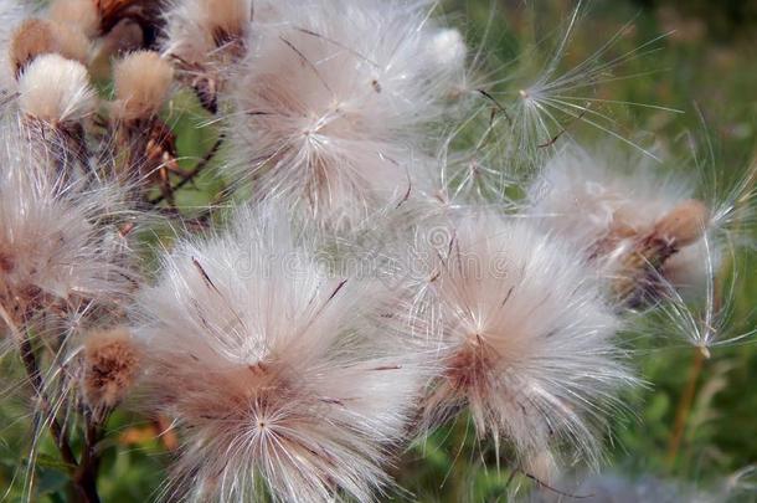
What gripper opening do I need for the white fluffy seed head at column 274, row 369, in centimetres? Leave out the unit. 3.4
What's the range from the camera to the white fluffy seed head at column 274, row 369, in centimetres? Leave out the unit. 19.0
